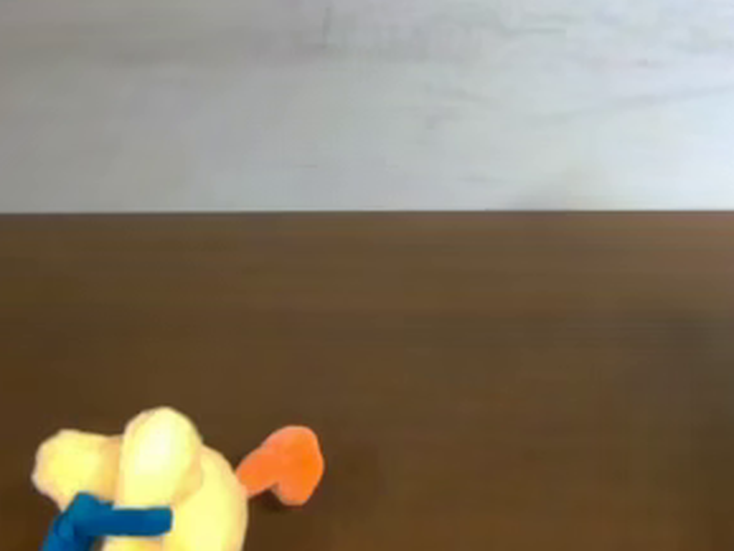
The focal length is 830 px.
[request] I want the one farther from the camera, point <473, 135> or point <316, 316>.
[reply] Point <473, 135>.
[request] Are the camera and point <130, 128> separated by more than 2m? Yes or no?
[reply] No.
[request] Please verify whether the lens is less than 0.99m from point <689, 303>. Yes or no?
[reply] Yes.
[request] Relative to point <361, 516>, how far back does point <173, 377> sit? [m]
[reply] 0.112m.
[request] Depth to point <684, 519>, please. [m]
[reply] 0.327m.
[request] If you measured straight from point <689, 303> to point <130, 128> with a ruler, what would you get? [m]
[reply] 0.426m.
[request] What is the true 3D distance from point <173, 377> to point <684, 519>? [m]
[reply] 0.274m.
